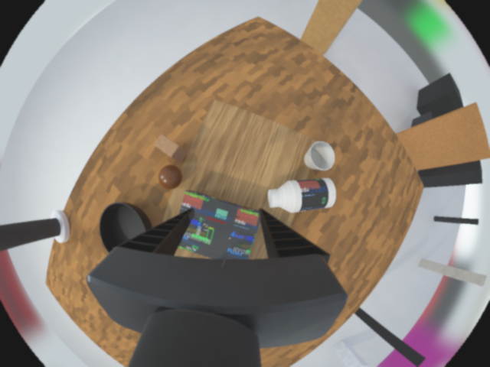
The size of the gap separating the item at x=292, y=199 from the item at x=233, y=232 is 0.7 in.
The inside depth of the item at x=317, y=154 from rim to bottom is 1.5 in.
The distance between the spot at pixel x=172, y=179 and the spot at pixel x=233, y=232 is 5.0 in.
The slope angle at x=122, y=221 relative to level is 0 deg.
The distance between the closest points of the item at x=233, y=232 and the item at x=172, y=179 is 0.8 in.
